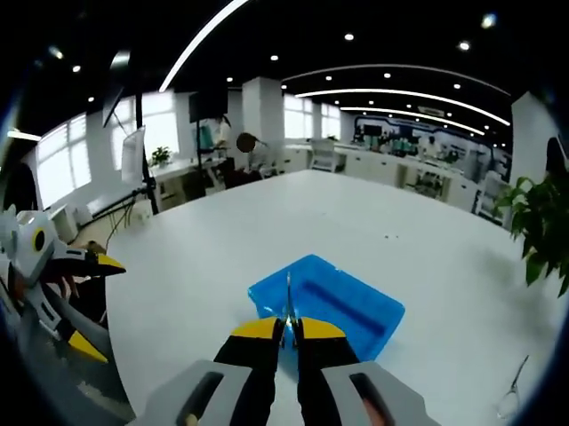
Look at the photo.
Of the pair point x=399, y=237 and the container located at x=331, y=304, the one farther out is point x=399, y=237.
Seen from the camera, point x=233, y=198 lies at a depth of 0.70m.
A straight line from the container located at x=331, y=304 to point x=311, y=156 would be 3.12m long.
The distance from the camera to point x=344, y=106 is 5.27m.
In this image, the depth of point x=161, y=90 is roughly 2.63m.
